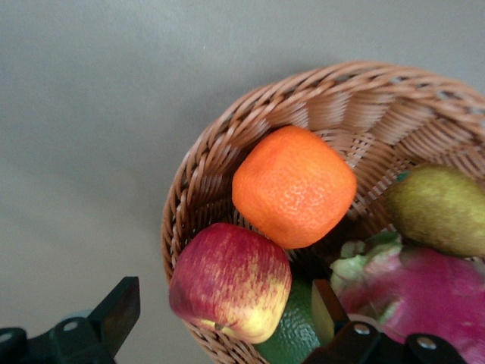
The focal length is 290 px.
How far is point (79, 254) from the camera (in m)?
0.280
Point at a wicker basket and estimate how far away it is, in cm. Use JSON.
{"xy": [364, 107], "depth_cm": 18.0}
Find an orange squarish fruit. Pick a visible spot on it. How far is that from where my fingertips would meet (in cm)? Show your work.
Where the fingertips would meet: pixel (226, 296), depth ~ 16.4 cm
Orange squarish fruit: pixel (293, 186), depth ~ 16.1 cm
Forward = object depth - fingertip depth = 16.1 - 16.4 = -0.3 cm
Right of the fingertips ~ 3.7 cm
Down from the fingertips ~ -6.2 cm
Total distance = sqrt(forward**2 + right**2 + down**2) = sqrt((-0.3)**2 + 3.7**2 + (-6.2)**2) = 7.2 cm
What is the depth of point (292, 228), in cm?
16.9
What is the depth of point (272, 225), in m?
0.170
